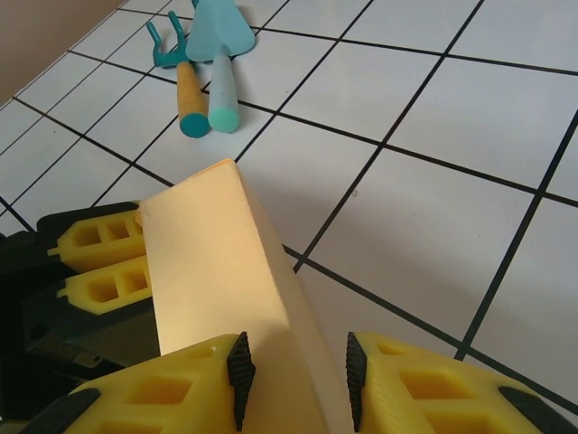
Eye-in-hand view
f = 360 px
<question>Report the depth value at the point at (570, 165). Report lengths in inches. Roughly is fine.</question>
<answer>8</answer>
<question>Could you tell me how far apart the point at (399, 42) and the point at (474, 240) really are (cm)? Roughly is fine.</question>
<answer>19</answer>
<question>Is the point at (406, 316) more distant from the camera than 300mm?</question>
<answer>Nope.</answer>
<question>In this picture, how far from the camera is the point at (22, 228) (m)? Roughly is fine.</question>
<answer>0.33</answer>
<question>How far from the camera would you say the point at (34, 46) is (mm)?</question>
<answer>524</answer>
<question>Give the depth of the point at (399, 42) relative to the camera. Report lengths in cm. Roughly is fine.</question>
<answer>30</answer>
